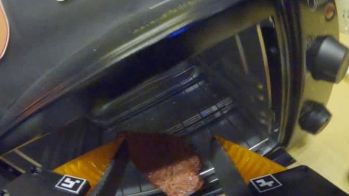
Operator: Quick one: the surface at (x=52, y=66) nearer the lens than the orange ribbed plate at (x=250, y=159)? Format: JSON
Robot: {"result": false}
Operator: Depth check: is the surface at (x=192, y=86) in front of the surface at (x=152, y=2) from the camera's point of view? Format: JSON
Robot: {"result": true}
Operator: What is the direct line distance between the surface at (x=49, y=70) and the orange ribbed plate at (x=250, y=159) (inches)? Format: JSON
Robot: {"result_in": 21.0}
